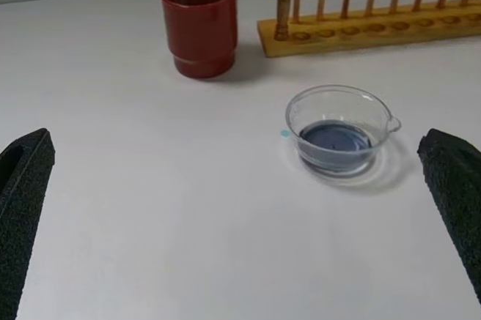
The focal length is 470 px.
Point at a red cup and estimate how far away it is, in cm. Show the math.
Pixel: (199, 13)
Edge pixels: (166, 25), (236, 25)
Apparent span = 236 - 166 = 70 px
Real span ≈ 7.3 cm
Depth = focal length × real span / apparent span = 470 × 7.3 / 70 = 49.0 cm
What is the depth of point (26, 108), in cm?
50.6
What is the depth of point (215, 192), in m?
0.405
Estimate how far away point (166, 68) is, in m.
0.540
